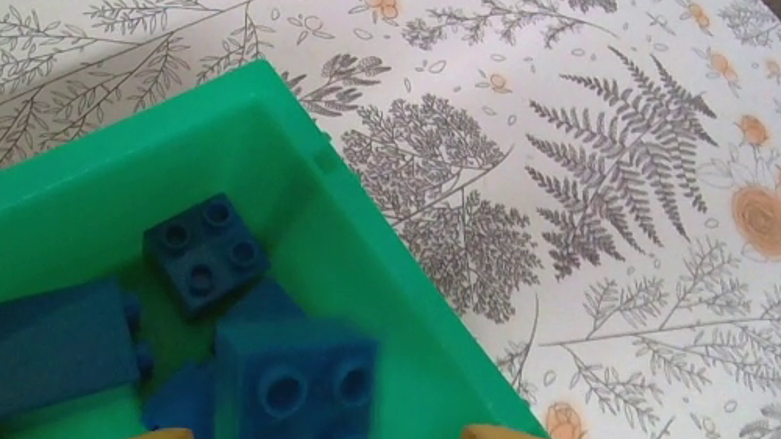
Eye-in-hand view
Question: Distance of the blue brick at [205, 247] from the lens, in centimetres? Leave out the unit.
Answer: 20.1

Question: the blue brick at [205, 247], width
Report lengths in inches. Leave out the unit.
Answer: 1.2

